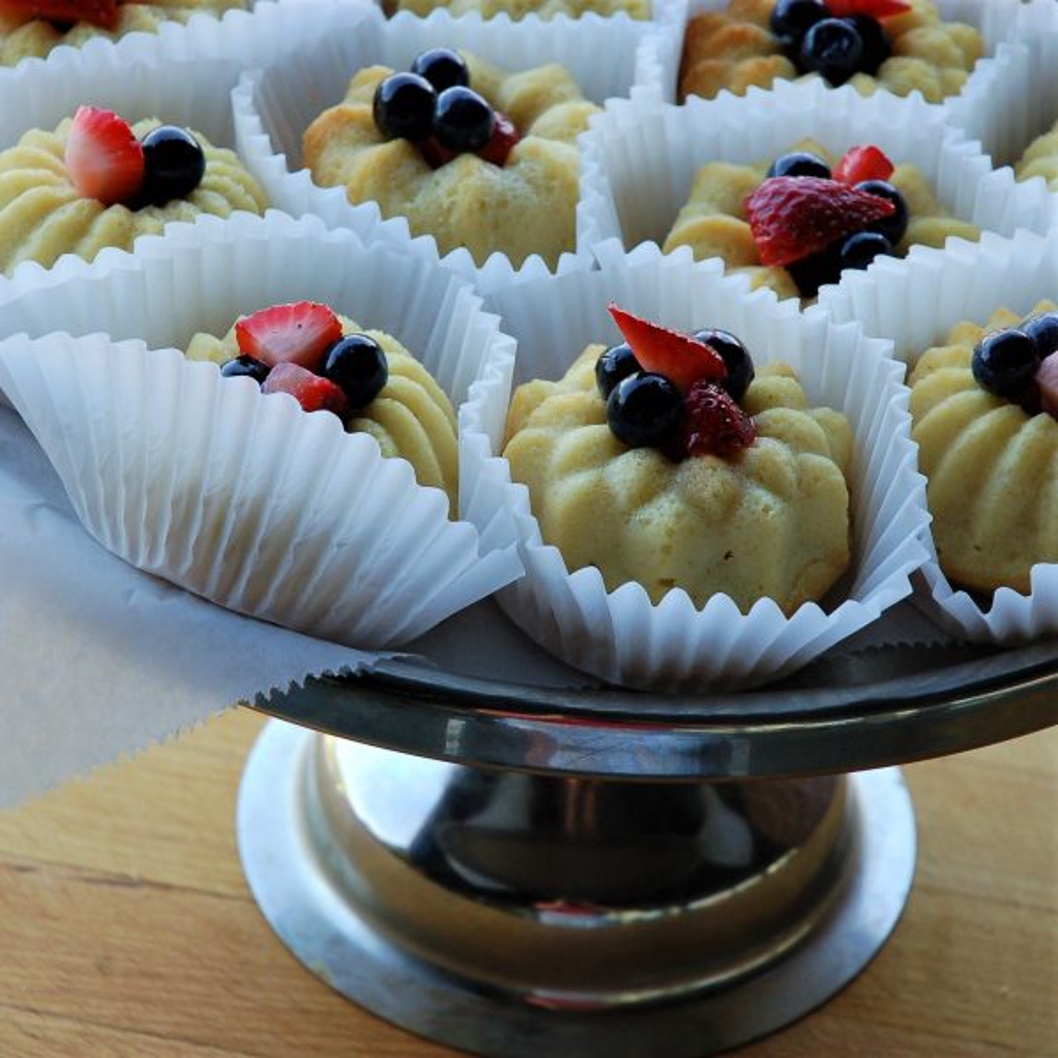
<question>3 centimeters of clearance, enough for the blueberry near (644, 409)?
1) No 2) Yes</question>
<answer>2) Yes</answer>
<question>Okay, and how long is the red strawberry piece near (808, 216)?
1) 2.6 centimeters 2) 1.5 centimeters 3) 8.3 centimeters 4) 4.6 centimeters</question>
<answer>1) 2.6 centimeters</answer>
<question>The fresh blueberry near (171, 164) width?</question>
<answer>1.4 centimeters</answer>
